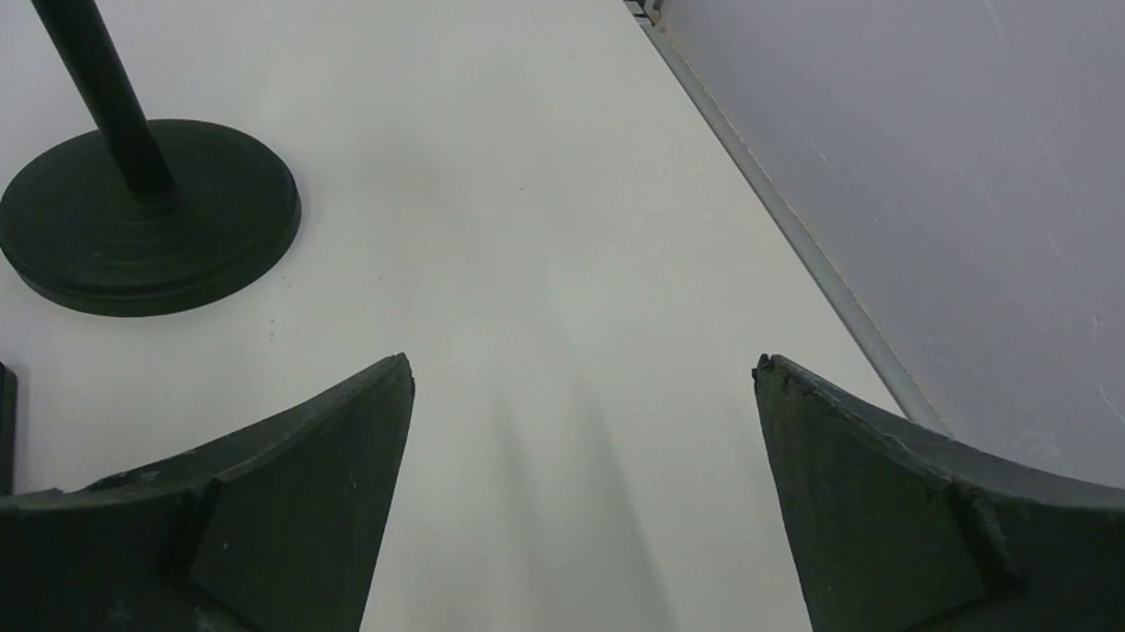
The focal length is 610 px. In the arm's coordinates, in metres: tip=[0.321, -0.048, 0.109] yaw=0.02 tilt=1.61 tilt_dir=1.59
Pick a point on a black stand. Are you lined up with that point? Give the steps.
Black stand: at (150, 213)
Where the gripper would land, going straight down: (531, 519)
Error right in the image ≈ -0.176 m
Error up in the image ≈ 0.114 m
Image right, in the arm's axes = (cos(yaw), sin(yaw)) = (cos(0.02), sin(0.02)) = (1.000, 0.020)
Image up, in the arm's axes = (-sin(yaw), cos(yaw)) = (-0.020, 1.000)
Move = error right × image right + error up × image up = -0.176 × (1.000, 0.020) + 0.114 × (-0.020, 1.000) = (-0.178, 0.110) m
Goal = tip + move = (0.321, -0.048) + (-0.178, 0.110) = (0.143, 0.062) m
Length of the move = √((-0.178)² + 0.110²) = 0.209 m
Lined up (within 0.02 m)? 0.209 ≥ 0.02, so no
